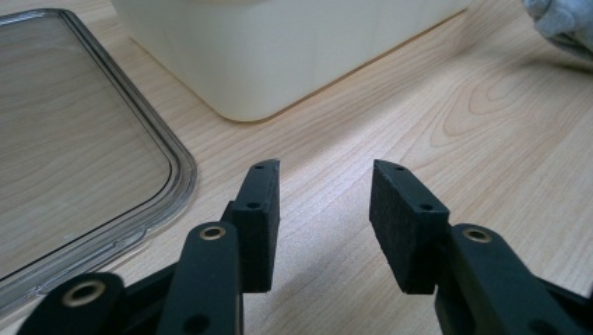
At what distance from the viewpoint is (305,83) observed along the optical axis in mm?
186

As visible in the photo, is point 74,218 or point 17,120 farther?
point 17,120

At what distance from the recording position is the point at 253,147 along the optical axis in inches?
6.77

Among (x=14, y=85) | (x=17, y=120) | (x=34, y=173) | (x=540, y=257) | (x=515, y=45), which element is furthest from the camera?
(x=515, y=45)

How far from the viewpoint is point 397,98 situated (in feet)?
0.658

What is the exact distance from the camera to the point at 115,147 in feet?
0.562

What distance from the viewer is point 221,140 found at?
0.175m

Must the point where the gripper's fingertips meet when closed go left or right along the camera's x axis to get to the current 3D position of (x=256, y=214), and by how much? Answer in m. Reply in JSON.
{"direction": "left", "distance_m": 0.019}

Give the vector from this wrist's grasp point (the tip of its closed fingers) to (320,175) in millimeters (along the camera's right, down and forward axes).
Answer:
(3, -4, 45)

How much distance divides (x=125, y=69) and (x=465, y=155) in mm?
239

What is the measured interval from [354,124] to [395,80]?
59 mm

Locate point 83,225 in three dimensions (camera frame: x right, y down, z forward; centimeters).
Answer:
(-9.8, 2.6, 13.8)

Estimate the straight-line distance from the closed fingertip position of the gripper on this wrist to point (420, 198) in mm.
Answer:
43

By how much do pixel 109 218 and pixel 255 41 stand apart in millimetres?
107

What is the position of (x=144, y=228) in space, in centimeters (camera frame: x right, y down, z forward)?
(-6.8, 2.7, 13.6)

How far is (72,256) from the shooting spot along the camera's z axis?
128 millimetres

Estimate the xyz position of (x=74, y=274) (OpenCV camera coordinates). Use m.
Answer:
(-0.091, 0.044, 0.123)

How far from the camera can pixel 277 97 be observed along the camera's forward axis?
177 mm

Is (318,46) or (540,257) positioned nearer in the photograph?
(540,257)

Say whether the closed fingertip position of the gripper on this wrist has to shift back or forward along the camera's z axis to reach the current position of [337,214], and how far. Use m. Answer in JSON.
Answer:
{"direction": "forward", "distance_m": 0.029}

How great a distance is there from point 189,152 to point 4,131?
117 mm

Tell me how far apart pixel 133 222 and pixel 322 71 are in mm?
135

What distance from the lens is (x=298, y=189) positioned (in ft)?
0.501

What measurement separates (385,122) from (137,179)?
14.3 cm

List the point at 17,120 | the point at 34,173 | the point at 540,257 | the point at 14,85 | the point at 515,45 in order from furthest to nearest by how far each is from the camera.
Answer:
the point at 515,45 → the point at 14,85 → the point at 17,120 → the point at 34,173 → the point at 540,257

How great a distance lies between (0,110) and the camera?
194 millimetres

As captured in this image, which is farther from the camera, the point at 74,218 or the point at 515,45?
the point at 515,45
